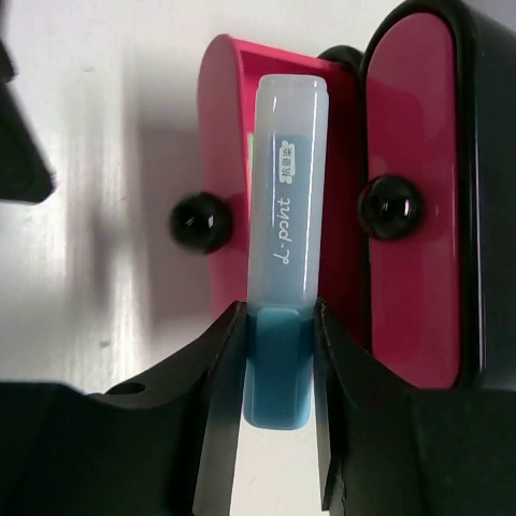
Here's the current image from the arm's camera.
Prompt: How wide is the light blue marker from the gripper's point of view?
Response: My estimate is 2.2 centimeters.

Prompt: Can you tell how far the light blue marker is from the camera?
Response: It's 12.7 centimeters away.

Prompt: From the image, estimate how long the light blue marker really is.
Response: That's around 11.0 centimeters.

